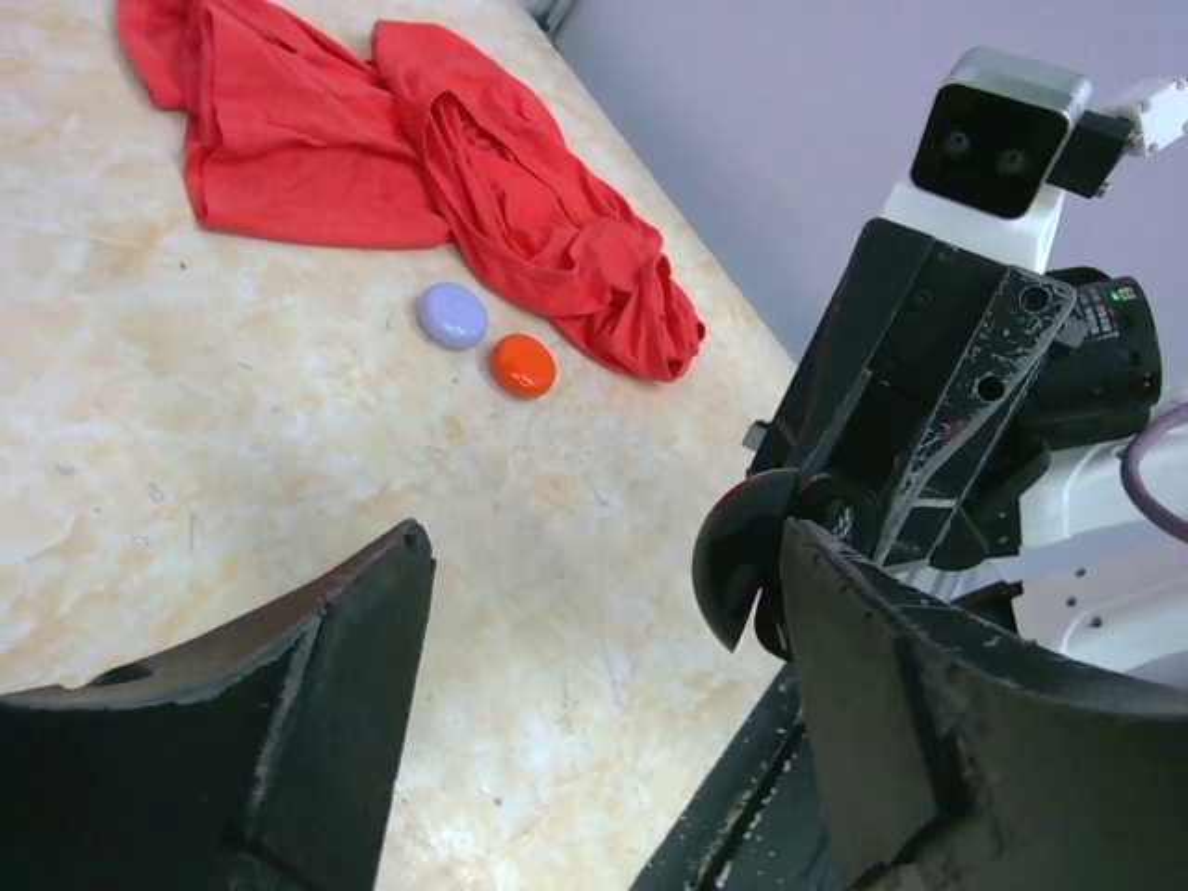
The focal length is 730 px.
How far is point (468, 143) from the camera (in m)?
0.568
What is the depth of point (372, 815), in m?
0.112
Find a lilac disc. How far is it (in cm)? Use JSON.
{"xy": [451, 314], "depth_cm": 49.3}
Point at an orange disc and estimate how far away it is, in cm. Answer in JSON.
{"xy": [522, 361], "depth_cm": 51.1}
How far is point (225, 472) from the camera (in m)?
0.373
